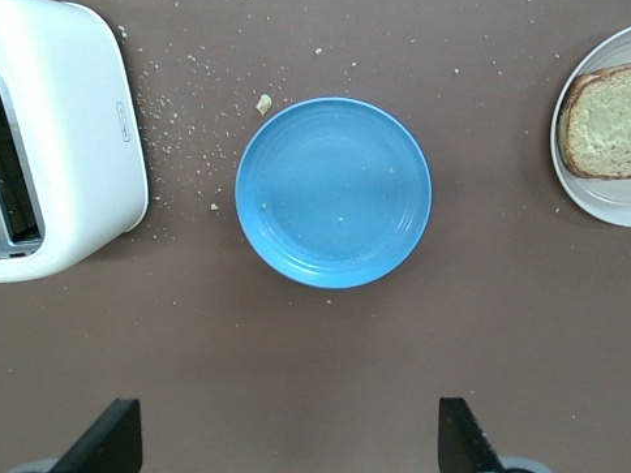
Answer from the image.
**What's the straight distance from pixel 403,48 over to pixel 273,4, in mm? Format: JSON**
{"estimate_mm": 133}

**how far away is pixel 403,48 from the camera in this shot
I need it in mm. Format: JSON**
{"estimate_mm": 484}

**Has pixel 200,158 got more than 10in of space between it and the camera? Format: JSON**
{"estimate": true}

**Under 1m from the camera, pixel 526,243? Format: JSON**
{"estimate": true}

